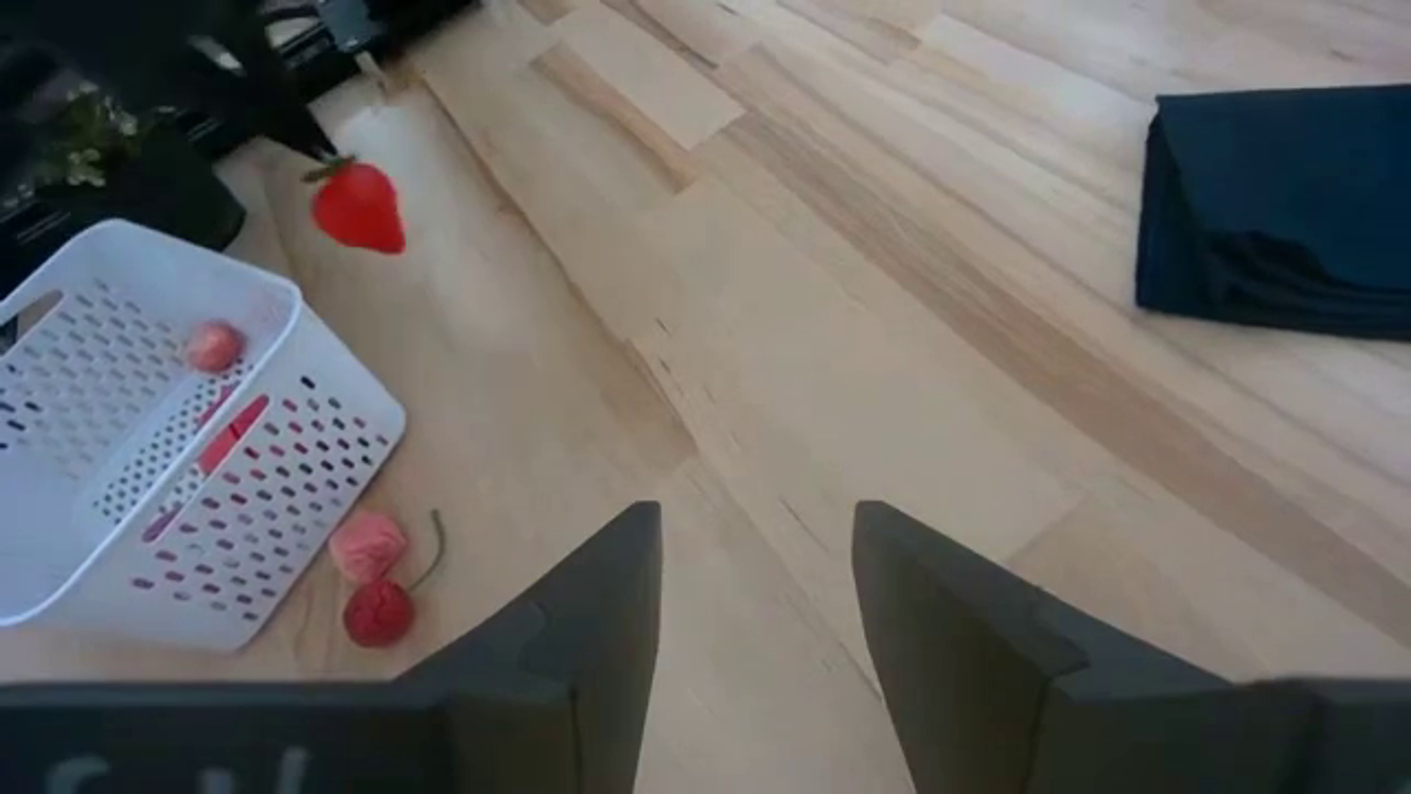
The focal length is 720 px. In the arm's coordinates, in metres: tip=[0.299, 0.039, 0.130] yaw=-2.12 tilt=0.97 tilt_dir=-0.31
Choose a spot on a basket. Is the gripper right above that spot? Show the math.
Basket: at (159, 548)
Going straight down, the gripper lands at: (885, 696)
Offset right in the image ≈ -0.246 m
Offset up in the image ≈ 0.053 m
Image right, in the arm's axes = (cos(yaw), sin(yaw)) = (cos(-2.12), sin(-2.12)) = (-0.522, -0.853)
Image up, in the arm's axes = (-sin(yaw), cos(yaw)) = (0.853, -0.522)
Move = offset right × image right + offset up × image up = -0.246 × (-0.522, -0.853) + 0.053 × (0.853, -0.522) = (0.174, 0.182) m
Target = tip + move = (0.299, 0.039) + (0.174, 0.182) = (0.473, 0.221) m
Distance to move = √(0.174² + 0.182²) = 0.252 m
Lined up (within 0.02 m)? 0.252 ≥ 0.02, so no
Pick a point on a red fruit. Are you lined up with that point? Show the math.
Red fruit: at (356, 199)
Going straight down, the gripper lands at: (885, 696)
Offset right in the image ≈ -0.189 m
Offset up in the image ≈ 0.199 m
Image right, in the arm's axes = (cos(yaw), sin(yaw)) = (cos(-2.12), sin(-2.12)) = (-0.522, -0.853)
Image up, in the arm's axes = (-sin(yaw), cos(yaw)) = (0.853, -0.522)
Move = offset right × image right + offset up × image up = -0.189 × (-0.522, -0.853) + 0.199 × (0.853, -0.522) = (0.268, 0.057) m
Target = tip + move = (0.299, 0.039) + (0.268, 0.057) = (0.567, 0.096) m
Distance to move = √(0.268² + 0.057²) = 0.274 m
Lined up (within 0.02 m)? 0.274 ≥ 0.02, so no
